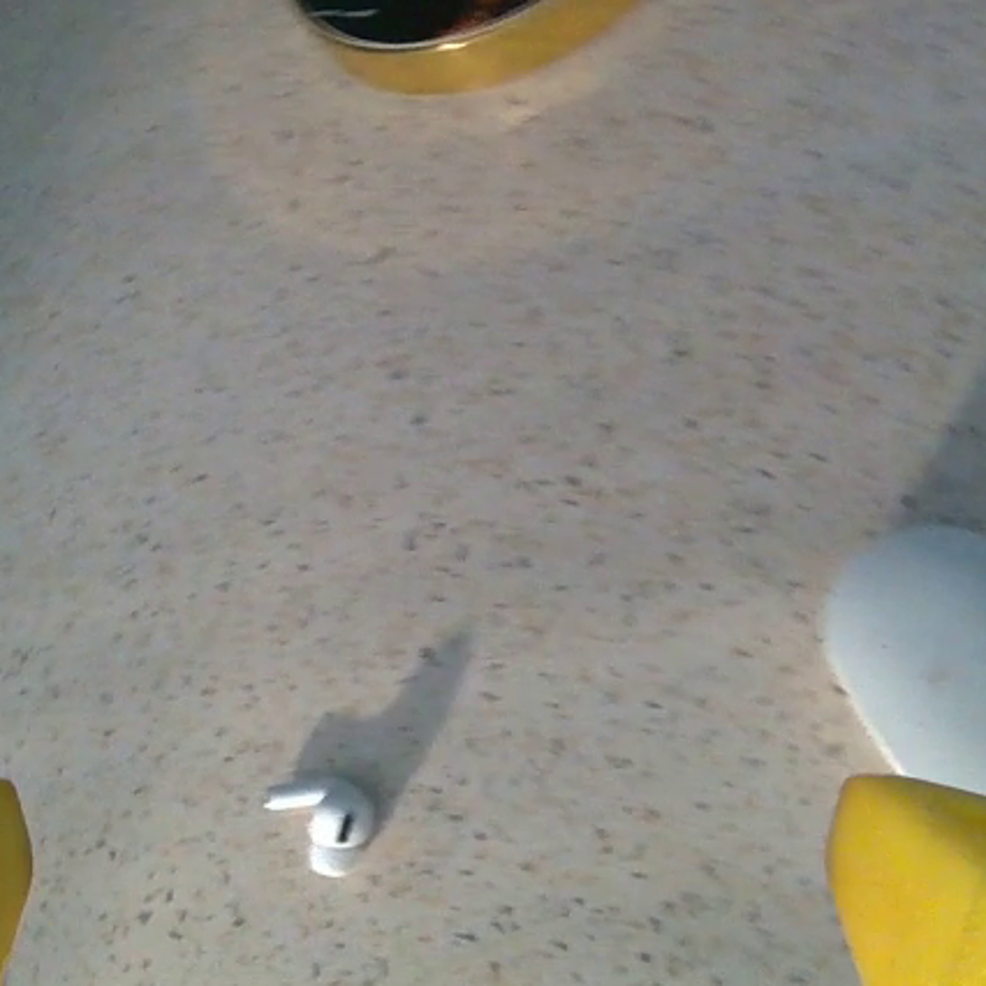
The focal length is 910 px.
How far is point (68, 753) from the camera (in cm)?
28.2
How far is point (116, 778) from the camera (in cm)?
27.0
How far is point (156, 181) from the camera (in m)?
0.351
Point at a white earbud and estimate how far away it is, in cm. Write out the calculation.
Position in the image: (341, 829)
Endpoints: (302, 780), (357, 857)
Span in the image = sqrt((357 - 302)**2 + (857 - 780)**2) = 95 px
Actual span ~ 2.4 cm
Depth = focal length * actual span / span in the image = 910 * 2.4 / 95 = 23.0 cm
